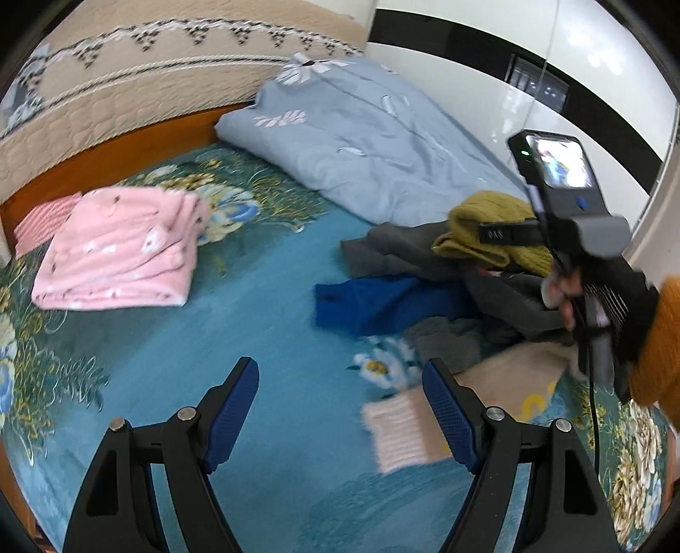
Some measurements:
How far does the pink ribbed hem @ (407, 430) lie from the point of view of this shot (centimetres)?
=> 24.4 cm.
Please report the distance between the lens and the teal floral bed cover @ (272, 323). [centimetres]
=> 31.0 cm.
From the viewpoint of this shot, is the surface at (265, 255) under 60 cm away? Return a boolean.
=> True
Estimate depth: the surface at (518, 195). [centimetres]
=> 65.9 cm.
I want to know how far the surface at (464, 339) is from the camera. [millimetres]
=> 311 mm.
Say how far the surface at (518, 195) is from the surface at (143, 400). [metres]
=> 1.005 m.
